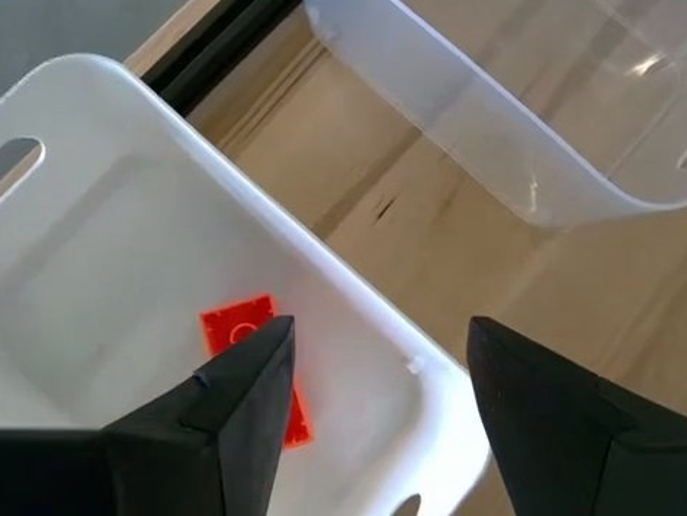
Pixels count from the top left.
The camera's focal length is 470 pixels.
[request] Would the hand remain short of the red block following a 10 centimetres forward move along its axis?
[reply] no
[request] is the red block more right than the gripper fingers
[reply] no
